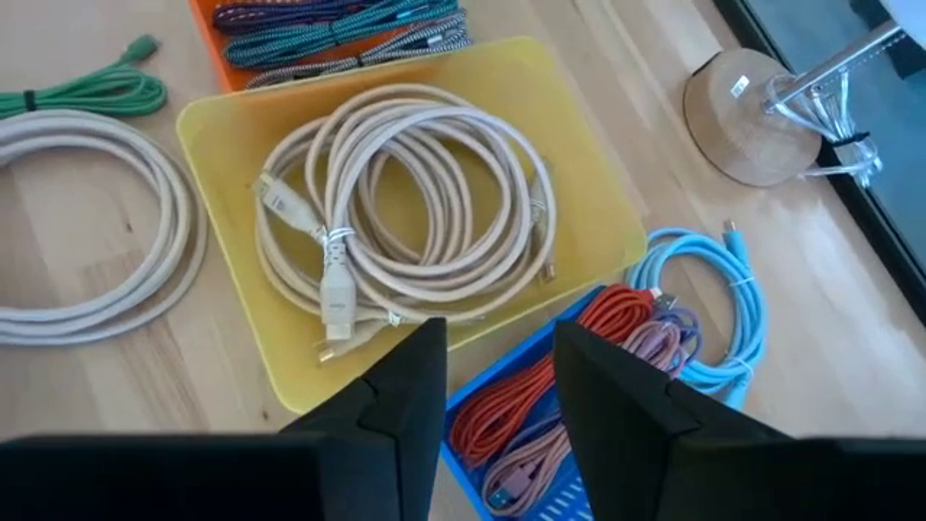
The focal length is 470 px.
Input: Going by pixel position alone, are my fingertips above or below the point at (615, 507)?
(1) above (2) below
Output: 1
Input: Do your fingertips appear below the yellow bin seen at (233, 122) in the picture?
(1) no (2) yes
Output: 2
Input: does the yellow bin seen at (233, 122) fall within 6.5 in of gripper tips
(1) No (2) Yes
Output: 1
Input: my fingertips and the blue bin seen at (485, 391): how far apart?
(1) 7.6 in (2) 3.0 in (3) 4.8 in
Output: 1
